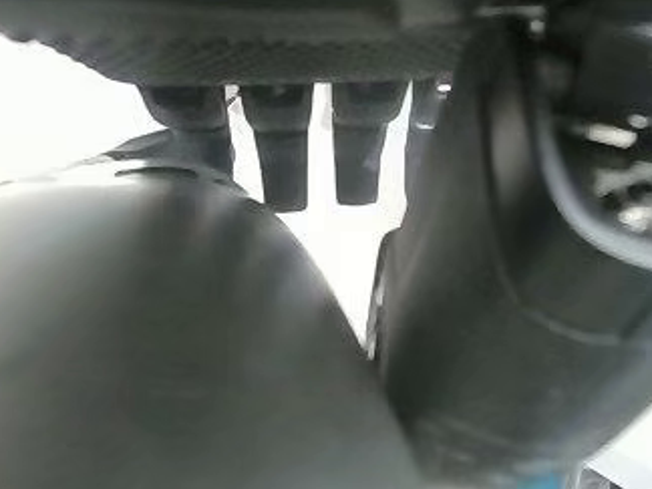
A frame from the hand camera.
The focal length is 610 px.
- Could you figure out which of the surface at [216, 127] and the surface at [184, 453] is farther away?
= surface at [216, 127]
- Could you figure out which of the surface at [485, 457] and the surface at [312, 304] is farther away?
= surface at [312, 304]
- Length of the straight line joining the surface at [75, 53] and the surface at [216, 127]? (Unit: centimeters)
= 4.6
